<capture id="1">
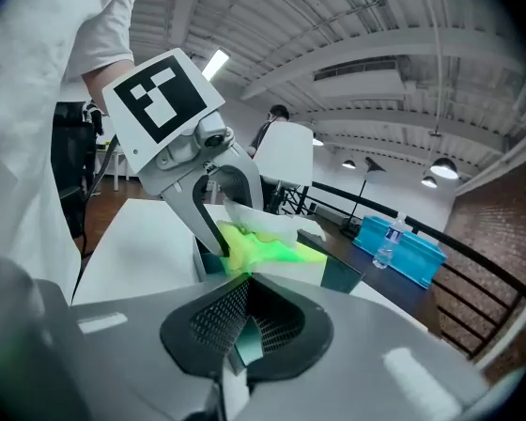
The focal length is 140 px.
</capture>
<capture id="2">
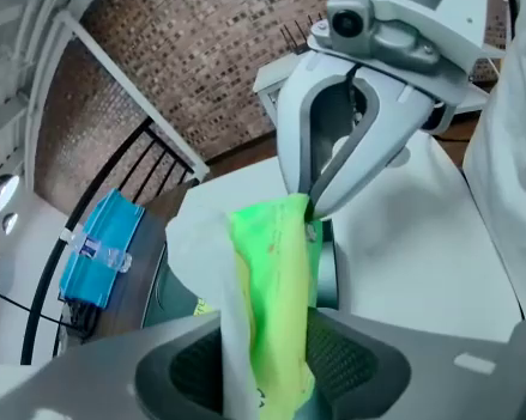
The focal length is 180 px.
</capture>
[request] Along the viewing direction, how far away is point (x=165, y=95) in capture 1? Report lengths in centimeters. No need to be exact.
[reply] Close to 7 cm.
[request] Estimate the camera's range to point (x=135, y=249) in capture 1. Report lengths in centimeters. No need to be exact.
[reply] 23 cm, roughly.
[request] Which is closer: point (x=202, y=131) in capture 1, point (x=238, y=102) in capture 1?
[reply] Point (x=202, y=131) in capture 1.
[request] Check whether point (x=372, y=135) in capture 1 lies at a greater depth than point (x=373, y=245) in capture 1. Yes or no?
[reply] yes
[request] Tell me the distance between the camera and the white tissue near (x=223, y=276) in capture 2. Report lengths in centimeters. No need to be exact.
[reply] The white tissue near (x=223, y=276) in capture 2 sits about 10 cm away.
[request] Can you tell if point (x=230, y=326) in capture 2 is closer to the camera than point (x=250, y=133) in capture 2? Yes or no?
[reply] yes
